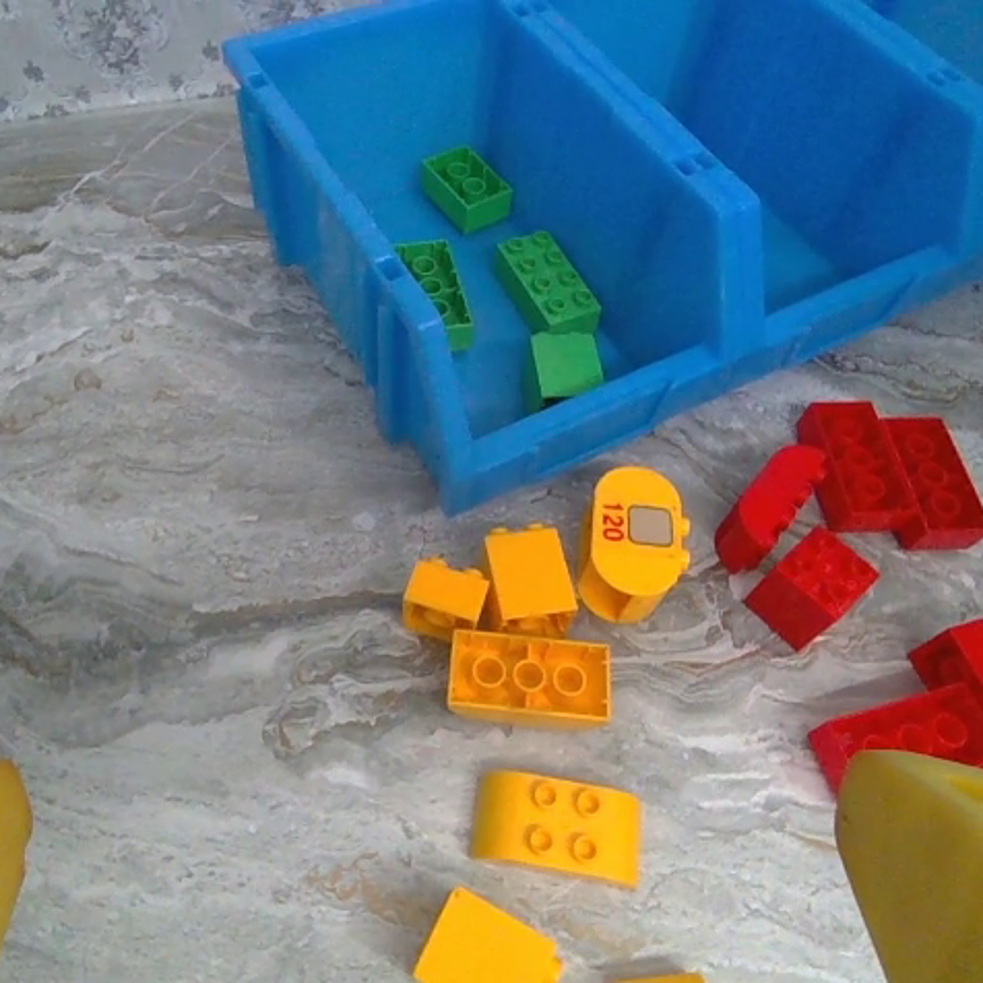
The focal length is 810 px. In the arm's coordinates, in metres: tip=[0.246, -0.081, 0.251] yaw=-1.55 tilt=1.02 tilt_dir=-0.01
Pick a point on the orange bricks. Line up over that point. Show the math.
Orange bricks: at (527, 676)
Spot straight below the gripper: (403, 951)
Gap right in the image ≈ 0.050 m
Gap up in the image ≈ 0.099 m
Image right, in the arm's axes = (cos(yaw), sin(yaw)) = (cos(-1.55), sin(-1.55)) = (0.021, -1.000)
Image up, in the arm's axes = (-sin(yaw), cos(yaw)) = (1.000, 0.021)
Move = gap right · image right + gap up · image up = 0.050 · (0.021, -1.000) + 0.099 · (1.000, 0.021) = (0.100, -0.048) m
Goal = tip + move = (0.246, -0.081) + (0.100, -0.048) = (0.346, -0.129) m
Length of the move = √(0.100² + (-0.048)²) = 0.111 m
Lined up to begin with (within 0.02 m)? 0.111 ≥ 0.02, so no
